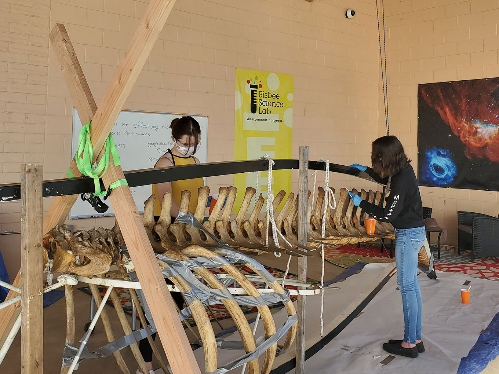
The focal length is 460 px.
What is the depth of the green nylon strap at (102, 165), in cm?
143.4
